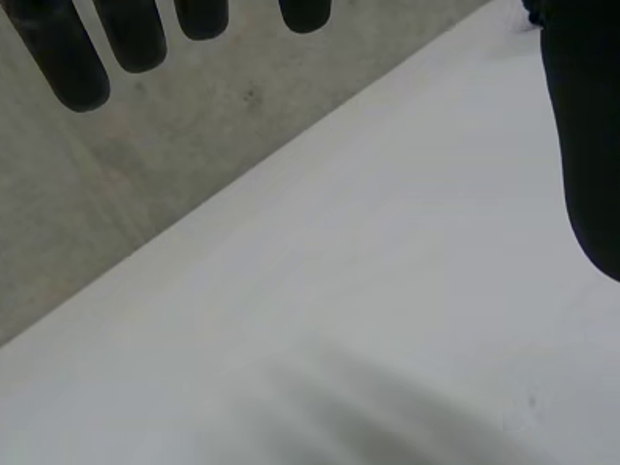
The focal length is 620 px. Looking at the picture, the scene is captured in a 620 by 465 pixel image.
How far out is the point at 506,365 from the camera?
9.81 inches

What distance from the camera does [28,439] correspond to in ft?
1.37

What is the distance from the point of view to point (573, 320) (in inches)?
9.89

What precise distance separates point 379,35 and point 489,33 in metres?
0.16

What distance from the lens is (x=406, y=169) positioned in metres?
0.48

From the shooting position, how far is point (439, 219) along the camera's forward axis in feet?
1.26

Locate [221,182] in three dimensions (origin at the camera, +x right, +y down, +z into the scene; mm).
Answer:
(-109, -62, 754)

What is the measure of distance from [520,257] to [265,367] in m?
0.15

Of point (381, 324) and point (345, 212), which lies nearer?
point (381, 324)

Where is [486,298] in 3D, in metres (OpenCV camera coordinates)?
(0.083, 0.031, 0.293)

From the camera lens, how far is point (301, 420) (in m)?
0.29

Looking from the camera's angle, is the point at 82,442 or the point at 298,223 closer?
the point at 82,442

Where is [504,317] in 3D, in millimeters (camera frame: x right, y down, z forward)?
(86, 37, 274)

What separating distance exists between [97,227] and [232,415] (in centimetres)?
43.6

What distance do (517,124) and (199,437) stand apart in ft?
1.01

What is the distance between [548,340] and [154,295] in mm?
370

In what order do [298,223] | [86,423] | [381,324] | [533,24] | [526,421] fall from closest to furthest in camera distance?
[526,421]
[381,324]
[86,423]
[298,223]
[533,24]

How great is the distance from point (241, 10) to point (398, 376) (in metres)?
0.59

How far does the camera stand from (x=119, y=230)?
0.70 m

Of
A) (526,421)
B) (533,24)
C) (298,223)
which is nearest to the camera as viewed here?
(526,421)

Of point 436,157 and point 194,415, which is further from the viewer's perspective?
point 436,157

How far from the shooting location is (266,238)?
51.0 centimetres

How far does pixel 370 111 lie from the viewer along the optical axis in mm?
704
